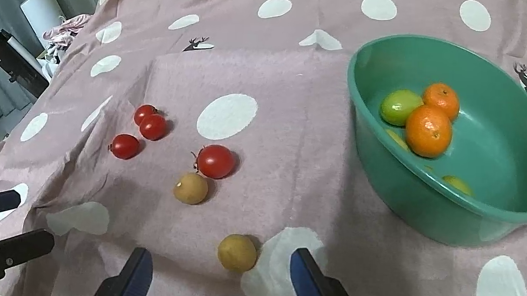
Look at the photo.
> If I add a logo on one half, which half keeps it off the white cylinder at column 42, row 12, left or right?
right
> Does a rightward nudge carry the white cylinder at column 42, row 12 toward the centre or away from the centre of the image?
toward the centre
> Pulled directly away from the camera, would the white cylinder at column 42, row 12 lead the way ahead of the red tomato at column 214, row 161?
yes
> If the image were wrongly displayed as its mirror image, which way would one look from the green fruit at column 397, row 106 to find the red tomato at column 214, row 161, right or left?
right
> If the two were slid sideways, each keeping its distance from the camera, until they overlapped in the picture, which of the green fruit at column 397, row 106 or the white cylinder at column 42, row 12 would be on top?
the green fruit
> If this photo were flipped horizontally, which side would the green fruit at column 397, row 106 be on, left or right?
left
